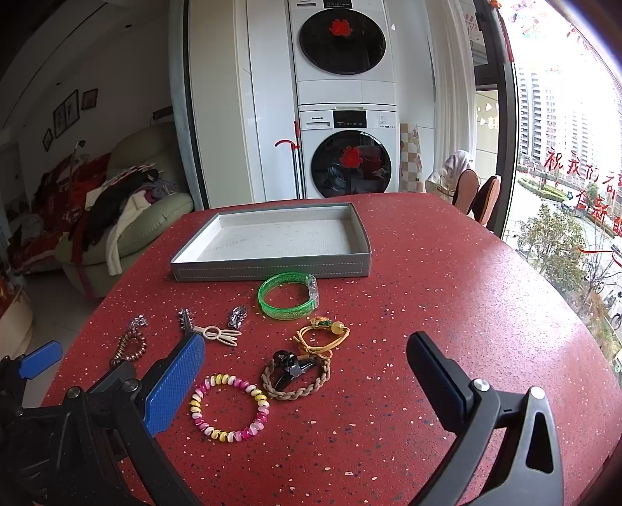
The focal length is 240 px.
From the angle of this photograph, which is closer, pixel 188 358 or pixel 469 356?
pixel 188 358

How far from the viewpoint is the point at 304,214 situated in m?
0.48

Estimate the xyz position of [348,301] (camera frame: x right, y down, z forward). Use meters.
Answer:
(0.053, 0.042, 0.277)

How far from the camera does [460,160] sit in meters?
0.89

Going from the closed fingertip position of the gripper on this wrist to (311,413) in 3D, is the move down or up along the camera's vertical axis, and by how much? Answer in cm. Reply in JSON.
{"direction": "down", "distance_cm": 8.1}

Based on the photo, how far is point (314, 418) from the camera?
0.16 m

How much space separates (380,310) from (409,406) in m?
0.12

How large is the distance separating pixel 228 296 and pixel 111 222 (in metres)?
1.11

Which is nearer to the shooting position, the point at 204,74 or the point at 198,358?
the point at 198,358

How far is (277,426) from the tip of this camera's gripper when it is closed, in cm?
9.6

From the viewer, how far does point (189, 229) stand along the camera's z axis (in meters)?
0.54

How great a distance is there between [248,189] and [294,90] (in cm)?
66.4

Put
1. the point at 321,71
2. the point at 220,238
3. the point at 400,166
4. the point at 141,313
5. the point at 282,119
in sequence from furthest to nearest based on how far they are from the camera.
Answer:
the point at 400,166, the point at 282,119, the point at 321,71, the point at 220,238, the point at 141,313

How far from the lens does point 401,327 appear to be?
233 millimetres

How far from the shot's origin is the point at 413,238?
398 mm

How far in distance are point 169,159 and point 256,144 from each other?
2.075ft

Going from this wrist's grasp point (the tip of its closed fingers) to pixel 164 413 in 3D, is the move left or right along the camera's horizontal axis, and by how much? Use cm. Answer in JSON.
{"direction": "left", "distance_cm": 5.1}

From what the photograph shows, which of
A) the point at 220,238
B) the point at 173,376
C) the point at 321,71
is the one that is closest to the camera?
the point at 173,376

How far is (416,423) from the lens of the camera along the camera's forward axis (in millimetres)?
143

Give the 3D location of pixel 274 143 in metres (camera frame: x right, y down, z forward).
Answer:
(-0.179, -0.743, 1.309)

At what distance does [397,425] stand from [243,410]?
0.411 feet

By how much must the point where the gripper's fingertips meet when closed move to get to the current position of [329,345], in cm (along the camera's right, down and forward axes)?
(2.1, 3.4, 7.2)

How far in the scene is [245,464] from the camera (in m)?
0.13

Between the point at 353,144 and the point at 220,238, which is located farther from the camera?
the point at 353,144

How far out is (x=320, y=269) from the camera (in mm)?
309

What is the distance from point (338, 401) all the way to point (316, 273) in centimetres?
17.3

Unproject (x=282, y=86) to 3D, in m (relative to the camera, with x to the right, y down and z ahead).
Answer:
(-0.128, -1.049, 1.115)
